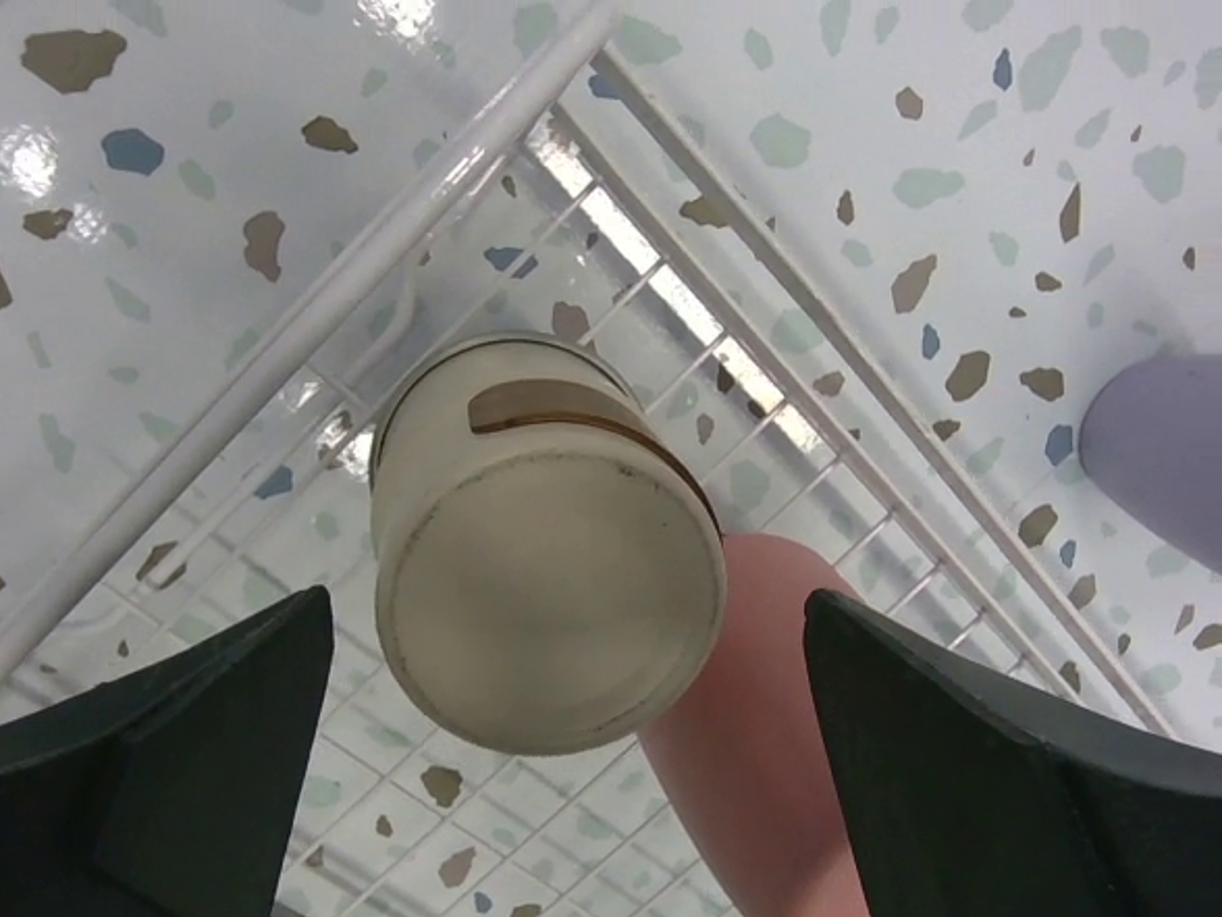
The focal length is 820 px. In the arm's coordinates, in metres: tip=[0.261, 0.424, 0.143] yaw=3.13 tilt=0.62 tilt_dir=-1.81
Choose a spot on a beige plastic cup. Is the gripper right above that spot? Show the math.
Beige plastic cup: at (553, 583)
Where the gripper would land: (565, 610)
Gap right in the picture ≈ -0.003 m
Gap up in the picture ≈ 0.007 m
Picture right, in the arm's axes = (cos(yaw), sin(yaw)) = (cos(3.13), sin(3.13)) = (-1.000, 0.012)
Picture up, in the arm's axes = (-sin(yaw), cos(yaw)) = (-0.012, -1.000)
Move = gap right × picture right + gap up × picture up = -0.003 × (-1.000, 0.012) + 0.007 × (-0.012, -1.000) = (0.003, -0.007) m
New position = tip + move = (0.261, 0.424) + (0.003, -0.007) = (0.264, 0.417) m
Length of the move = √(0.003² + (-0.007)²) = 0.008 m
Lined up (within 0.02 m)? 0.008 < 0.02, so yes
